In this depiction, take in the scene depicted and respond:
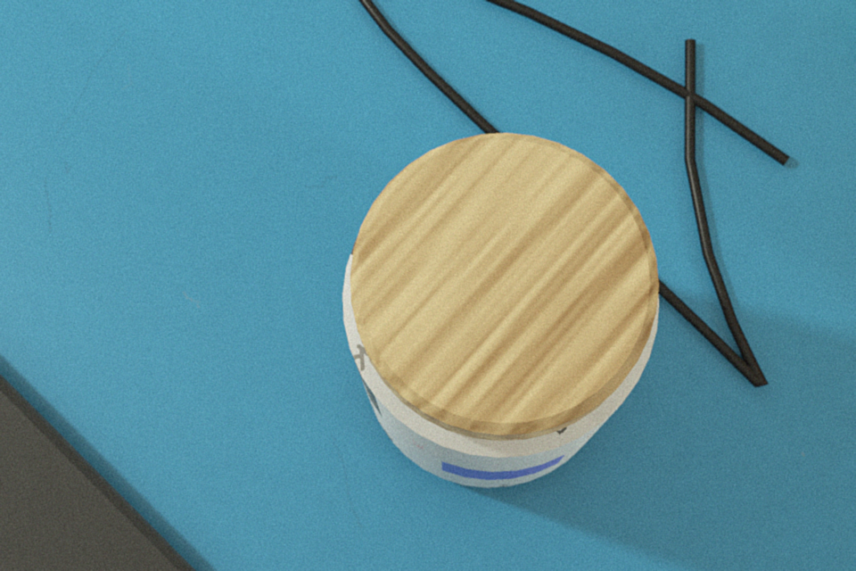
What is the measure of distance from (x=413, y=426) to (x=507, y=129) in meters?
0.132

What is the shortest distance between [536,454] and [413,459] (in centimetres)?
8.0

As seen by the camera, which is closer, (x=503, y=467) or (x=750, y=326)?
(x=503, y=467)

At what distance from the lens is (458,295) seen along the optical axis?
283 mm

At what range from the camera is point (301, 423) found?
1.275 ft

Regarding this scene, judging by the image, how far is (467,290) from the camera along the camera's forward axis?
0.930 feet

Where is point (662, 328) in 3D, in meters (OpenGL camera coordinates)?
(0.063, -0.012, -0.393)

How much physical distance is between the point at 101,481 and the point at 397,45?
143mm

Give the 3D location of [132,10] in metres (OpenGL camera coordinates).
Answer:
(-0.084, 0.078, -0.413)

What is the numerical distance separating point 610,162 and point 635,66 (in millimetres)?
28

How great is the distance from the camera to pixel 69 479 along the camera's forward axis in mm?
374

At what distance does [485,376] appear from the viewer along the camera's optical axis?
11.02 inches

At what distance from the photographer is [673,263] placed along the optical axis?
396 millimetres

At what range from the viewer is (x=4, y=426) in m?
0.377

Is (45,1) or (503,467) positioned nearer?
(503,467)

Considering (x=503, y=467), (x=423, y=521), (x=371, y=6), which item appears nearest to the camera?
(x=503, y=467)

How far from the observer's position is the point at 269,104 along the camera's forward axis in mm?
407

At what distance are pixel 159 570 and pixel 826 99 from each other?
220mm

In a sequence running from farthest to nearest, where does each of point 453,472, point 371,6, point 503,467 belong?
point 371,6 > point 453,472 > point 503,467

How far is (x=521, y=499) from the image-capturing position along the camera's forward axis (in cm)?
38.4

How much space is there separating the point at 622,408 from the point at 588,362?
4.39 inches

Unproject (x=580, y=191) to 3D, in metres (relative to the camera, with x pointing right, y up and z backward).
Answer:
(0.030, 0.018, -0.287)

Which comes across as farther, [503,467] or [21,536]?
[21,536]
